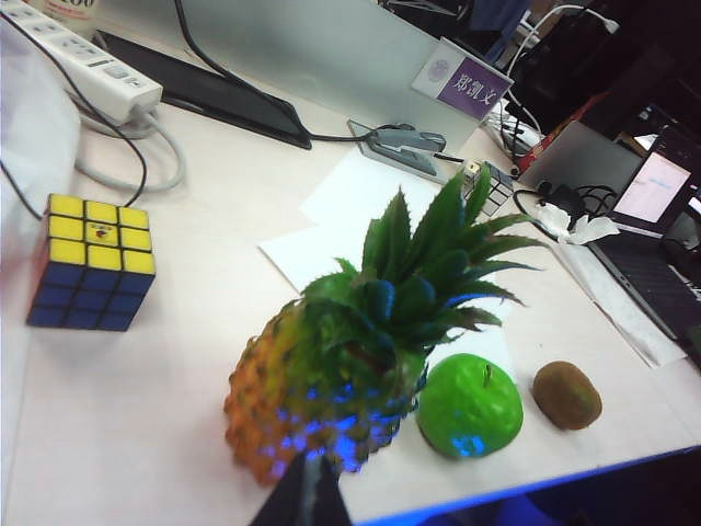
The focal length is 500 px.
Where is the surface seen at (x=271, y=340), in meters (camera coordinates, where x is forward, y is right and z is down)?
(0.272, -0.049, 0.042)

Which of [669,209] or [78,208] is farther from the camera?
[669,209]

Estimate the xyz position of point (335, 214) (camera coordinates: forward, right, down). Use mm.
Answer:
(578, -28, -58)

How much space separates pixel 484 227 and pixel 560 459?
0.372m

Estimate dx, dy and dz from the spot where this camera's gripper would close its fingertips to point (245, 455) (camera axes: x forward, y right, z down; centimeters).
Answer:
(20.2, -5.9, 7.6)

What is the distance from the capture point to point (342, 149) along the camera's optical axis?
2.336 ft

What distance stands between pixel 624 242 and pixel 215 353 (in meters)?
1.063

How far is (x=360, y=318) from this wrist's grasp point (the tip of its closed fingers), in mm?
146

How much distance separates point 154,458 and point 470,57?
739 millimetres

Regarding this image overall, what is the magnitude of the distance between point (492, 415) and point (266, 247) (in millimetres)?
246

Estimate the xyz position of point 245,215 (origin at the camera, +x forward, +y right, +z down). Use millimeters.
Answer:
(485, -111, -48)

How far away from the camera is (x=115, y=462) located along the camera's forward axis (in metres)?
0.271

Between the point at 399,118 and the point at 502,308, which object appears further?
the point at 399,118

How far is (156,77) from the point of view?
22.17 inches

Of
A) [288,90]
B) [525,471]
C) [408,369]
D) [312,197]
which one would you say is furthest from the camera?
[288,90]

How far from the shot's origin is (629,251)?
110.9 centimetres

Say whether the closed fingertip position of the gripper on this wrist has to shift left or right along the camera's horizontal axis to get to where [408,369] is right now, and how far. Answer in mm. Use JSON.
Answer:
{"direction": "right", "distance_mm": 31}

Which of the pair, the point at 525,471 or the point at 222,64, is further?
the point at 222,64

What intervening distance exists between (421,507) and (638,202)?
3.056ft

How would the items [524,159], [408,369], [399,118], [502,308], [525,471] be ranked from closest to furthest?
[408,369] → [525,471] → [502,308] → [399,118] → [524,159]

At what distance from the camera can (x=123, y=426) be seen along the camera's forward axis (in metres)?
0.286

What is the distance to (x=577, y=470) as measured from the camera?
49.2 cm

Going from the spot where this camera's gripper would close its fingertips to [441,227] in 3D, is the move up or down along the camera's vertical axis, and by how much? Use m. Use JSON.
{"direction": "up", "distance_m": 0.054}

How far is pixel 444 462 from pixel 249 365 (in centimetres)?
20.5

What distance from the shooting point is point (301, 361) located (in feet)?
0.836

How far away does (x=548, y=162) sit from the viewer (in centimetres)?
108.7

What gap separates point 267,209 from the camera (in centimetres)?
51.0
